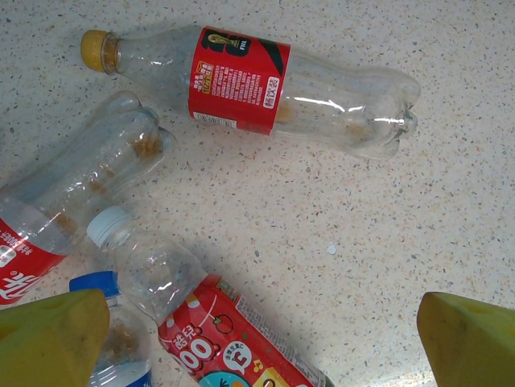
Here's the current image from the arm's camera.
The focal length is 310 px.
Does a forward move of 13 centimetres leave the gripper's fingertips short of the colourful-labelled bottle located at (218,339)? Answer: nope
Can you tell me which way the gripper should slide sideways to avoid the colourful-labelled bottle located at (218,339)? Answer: right
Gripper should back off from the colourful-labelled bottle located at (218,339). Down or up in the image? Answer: up
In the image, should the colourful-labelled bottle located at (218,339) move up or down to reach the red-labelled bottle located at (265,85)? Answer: up
